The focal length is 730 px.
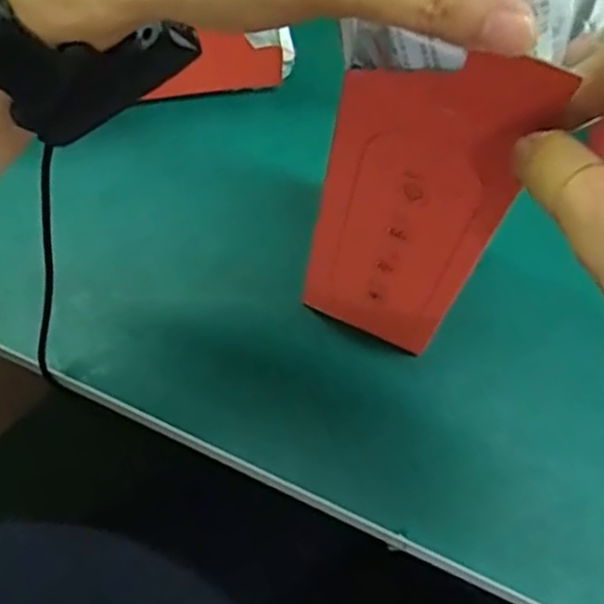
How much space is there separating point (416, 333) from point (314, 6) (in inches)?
8.47

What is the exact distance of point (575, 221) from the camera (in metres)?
0.193

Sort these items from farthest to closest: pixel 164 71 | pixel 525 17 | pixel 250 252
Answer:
pixel 250 252 → pixel 164 71 → pixel 525 17

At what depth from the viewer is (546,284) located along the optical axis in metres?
0.425

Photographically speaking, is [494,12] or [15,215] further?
[15,215]

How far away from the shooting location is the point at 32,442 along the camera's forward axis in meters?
1.218

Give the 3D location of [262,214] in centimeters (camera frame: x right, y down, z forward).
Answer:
(-2.4, -5.3, 43.8)

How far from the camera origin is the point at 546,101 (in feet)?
0.726

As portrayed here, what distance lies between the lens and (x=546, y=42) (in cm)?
21.7

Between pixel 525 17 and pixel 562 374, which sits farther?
pixel 562 374

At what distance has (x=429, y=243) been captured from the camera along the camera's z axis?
1.038 ft

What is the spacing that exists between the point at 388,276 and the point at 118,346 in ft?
0.508

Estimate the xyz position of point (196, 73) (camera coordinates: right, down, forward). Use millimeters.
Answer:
(-68, -147, 464)

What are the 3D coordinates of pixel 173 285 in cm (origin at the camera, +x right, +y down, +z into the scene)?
(-7.3, -1.0, 41.4)

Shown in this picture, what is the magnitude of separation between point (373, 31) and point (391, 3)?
44 mm

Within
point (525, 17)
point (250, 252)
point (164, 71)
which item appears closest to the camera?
point (525, 17)

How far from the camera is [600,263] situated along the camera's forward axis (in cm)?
18.4

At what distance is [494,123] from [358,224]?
96mm

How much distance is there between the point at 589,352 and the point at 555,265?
0.053 m

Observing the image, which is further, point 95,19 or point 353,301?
point 353,301

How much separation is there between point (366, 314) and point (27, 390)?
22.62 inches

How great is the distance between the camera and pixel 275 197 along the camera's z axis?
0.443 metres

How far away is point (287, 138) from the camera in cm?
46.1
